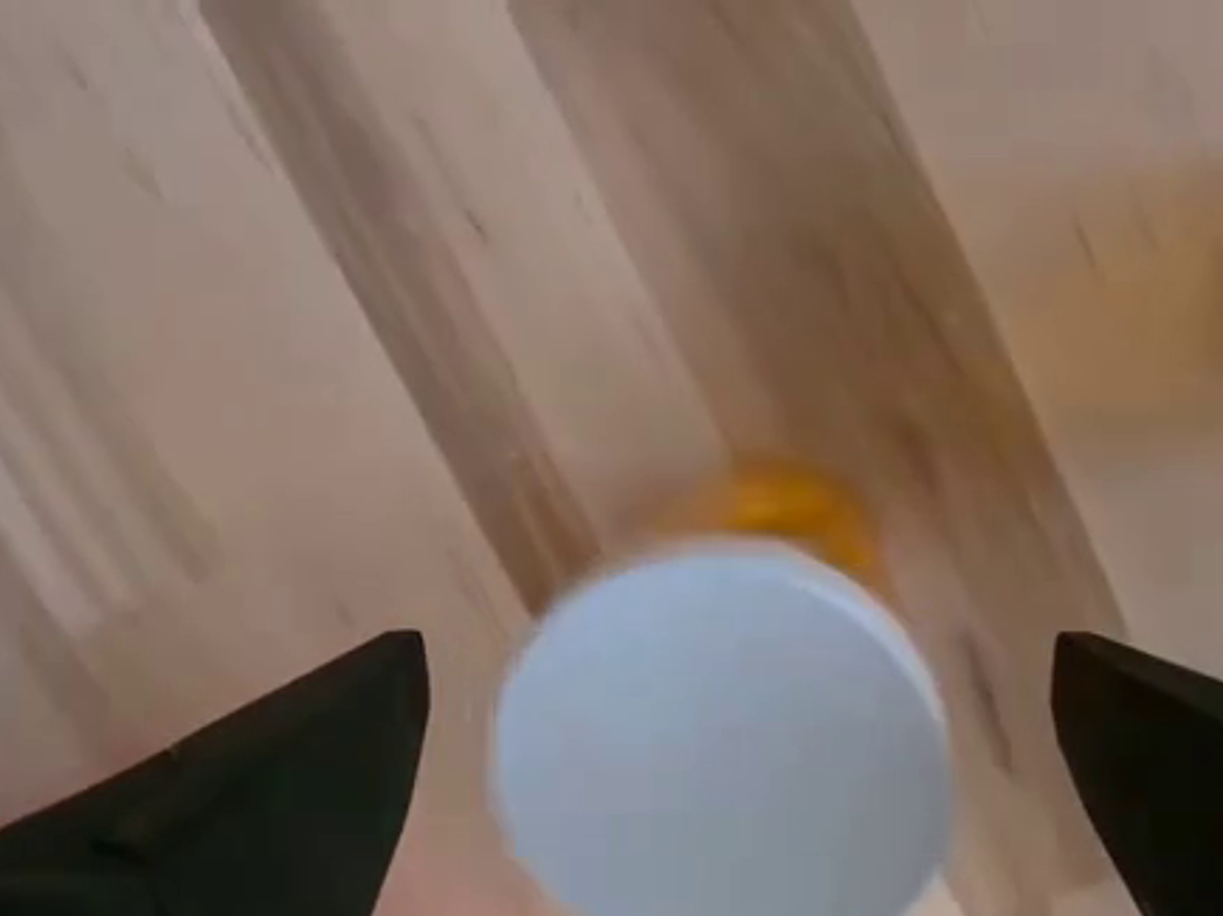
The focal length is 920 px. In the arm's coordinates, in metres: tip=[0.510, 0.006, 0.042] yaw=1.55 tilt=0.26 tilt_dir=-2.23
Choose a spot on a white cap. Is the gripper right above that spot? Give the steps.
White cap: pixel (722, 759)
Spot straight below the gripper: (750, 665)
Error right in the picture ≈ 0.001 m
Error up in the picture ≈ 0.001 m
Picture right, in the arm's axes = (cos(yaw), sin(yaw)) = (cos(1.55), sin(1.55)) = (0.021, 1.000)
Picture up, in the arm's axes = (-sin(yaw), cos(yaw)) = (-1.000, 0.021)
Move = error right × picture right + error up × picture up = 0.001 × (0.021, 1.000) + 0.001 × (-1.000, 0.021) = (-0.001, 0.001) m
Target = tip + move = (0.510, 0.006) + (-0.001, 0.001) = (0.509, 0.007) m
Distance to move = √((-0.001)² + 0.001²) = 0.001 m
Lined up (within 0.02 m)? 0.001 < 0.02, so yes
